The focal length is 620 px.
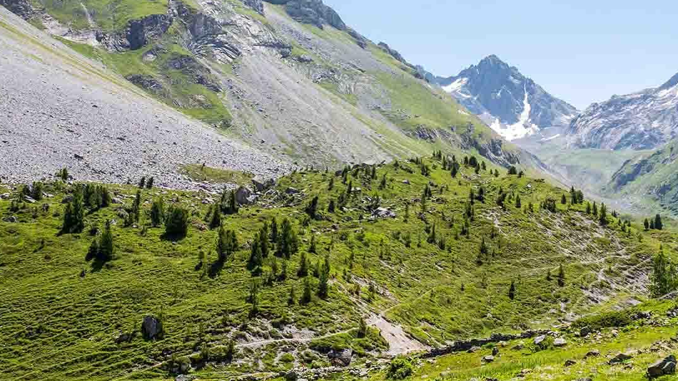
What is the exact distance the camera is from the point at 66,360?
7844 centimetres

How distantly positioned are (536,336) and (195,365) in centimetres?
4082

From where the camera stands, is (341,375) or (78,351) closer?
(341,375)

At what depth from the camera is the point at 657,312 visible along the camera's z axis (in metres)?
72.5

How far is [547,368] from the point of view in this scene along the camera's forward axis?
155ft

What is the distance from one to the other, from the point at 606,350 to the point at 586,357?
12.6 ft

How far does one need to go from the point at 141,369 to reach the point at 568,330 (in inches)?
1997

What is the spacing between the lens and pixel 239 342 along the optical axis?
8011cm

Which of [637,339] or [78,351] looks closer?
[637,339]

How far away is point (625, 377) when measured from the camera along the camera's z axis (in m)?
37.9

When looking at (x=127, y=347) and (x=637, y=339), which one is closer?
(x=637, y=339)

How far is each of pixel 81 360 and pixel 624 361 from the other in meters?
62.5

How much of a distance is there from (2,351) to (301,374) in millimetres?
38065

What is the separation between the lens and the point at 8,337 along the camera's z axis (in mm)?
83110

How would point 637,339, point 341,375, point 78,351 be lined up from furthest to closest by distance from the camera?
point 78,351 > point 341,375 > point 637,339

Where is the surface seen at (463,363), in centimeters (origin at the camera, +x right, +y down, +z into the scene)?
(1286, 1787, 6227)

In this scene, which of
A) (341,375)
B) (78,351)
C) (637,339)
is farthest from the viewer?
(78,351)

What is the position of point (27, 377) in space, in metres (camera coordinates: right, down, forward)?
(-34.94, 21.57, 75.44)

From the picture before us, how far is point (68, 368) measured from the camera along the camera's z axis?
3025 inches

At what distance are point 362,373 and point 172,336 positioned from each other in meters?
28.4

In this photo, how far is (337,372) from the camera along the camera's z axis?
227ft

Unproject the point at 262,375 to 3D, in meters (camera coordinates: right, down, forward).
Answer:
(-8.55, 21.51, 72.94)

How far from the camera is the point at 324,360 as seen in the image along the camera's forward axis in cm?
7819
